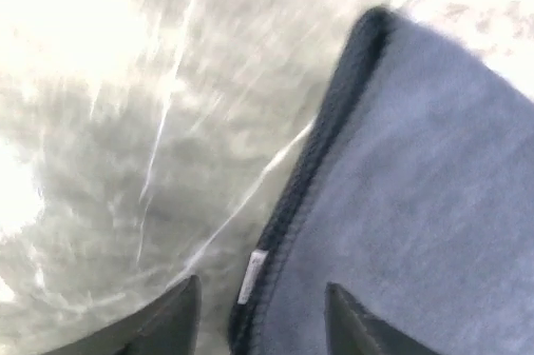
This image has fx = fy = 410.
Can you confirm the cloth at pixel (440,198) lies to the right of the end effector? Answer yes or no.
Yes.
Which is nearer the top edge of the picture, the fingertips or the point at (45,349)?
The fingertips are nearer the top of the picture than the point at (45,349).
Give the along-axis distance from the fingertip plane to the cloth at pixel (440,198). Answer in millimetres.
Ignoring sideways offset, the cloth at pixel (440,198) is ahead of the fingertips along the gripper's pointing direction by 67 mm.
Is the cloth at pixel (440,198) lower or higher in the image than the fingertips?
In the image, the cloth at pixel (440,198) appears higher than the fingertips.
